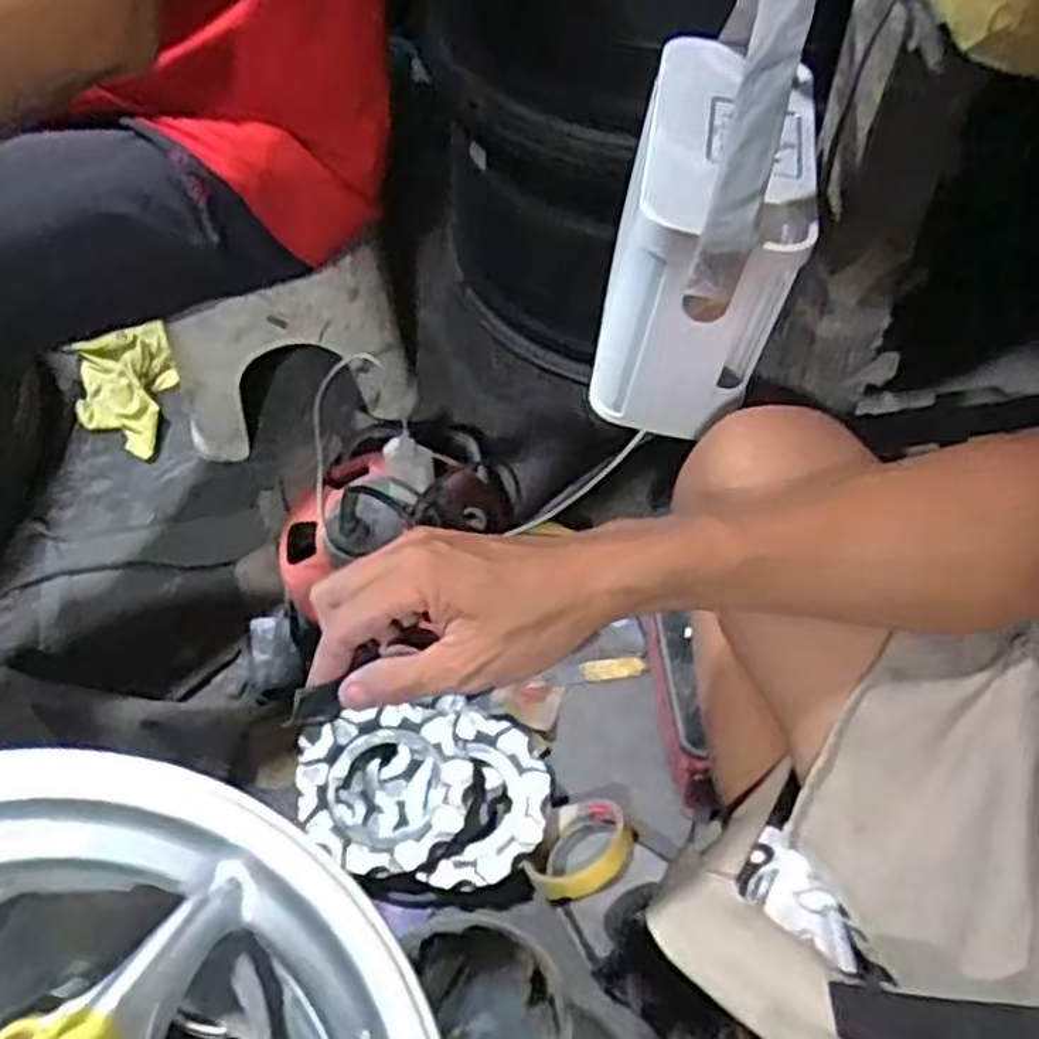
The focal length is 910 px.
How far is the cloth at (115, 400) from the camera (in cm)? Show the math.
Edge pixels: (147, 323), (146, 461)
True span ≈ 15.0 cm
Apparent span = sqrt((147 - 146)^2 + (461 - 323)^2) = 138 px
Depth = focal length * true span / apparent span = 910 * 15.0 / 138 = 98.9 cm
